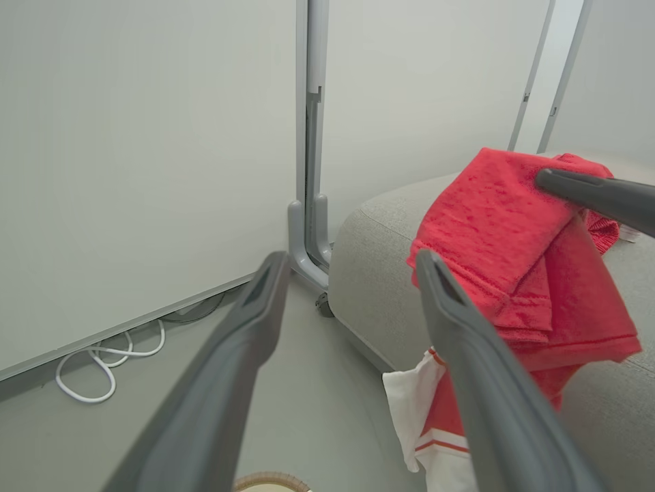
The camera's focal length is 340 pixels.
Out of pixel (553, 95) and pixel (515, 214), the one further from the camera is pixel (553, 95).
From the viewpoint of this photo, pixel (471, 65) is 101.3 cm away.
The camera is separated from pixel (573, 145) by 123.2 cm.
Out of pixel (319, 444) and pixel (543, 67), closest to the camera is pixel (319, 444).
